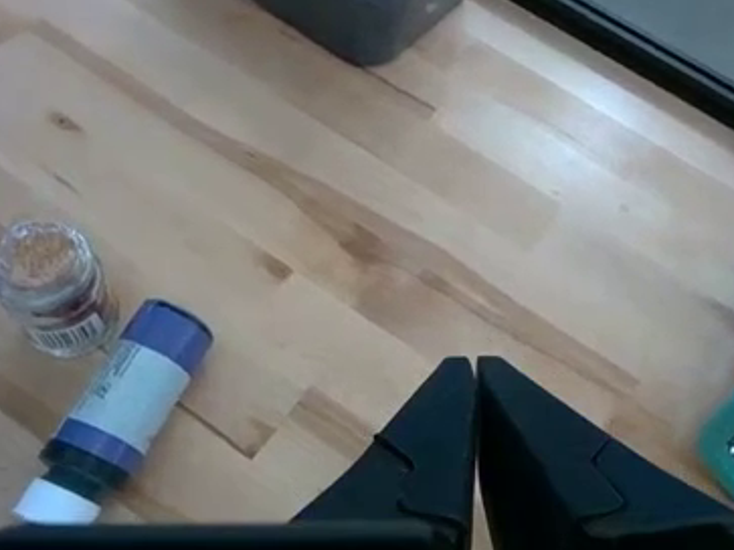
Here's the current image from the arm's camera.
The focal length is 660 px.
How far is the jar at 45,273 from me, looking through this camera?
25.3 centimeters.
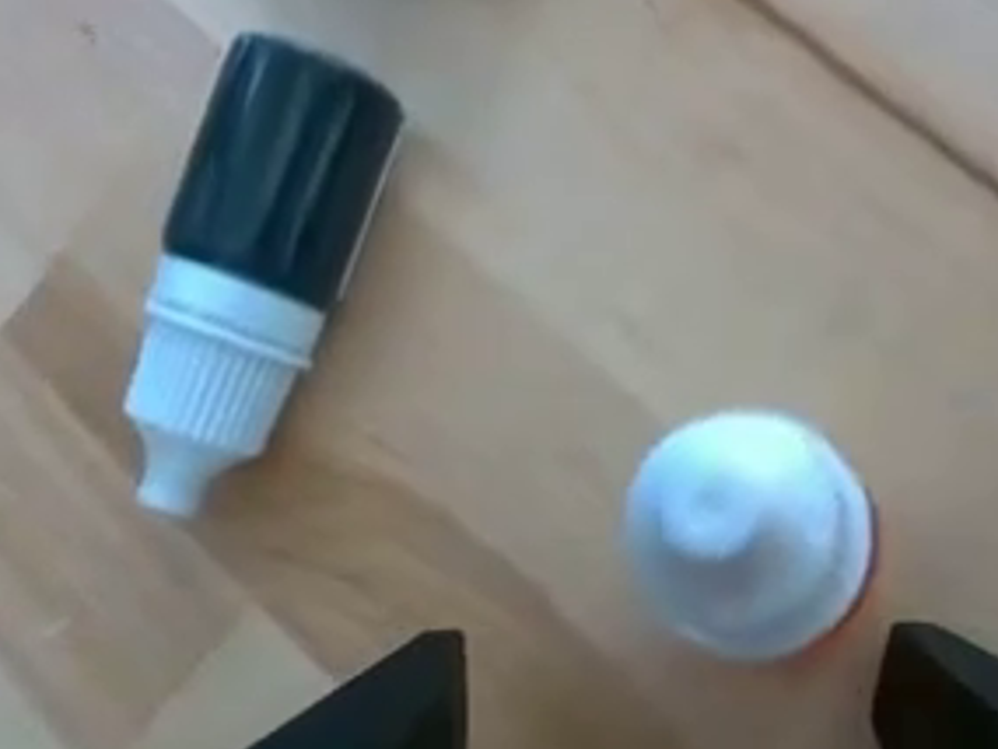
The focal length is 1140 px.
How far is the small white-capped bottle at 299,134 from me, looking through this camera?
10.2 centimeters.
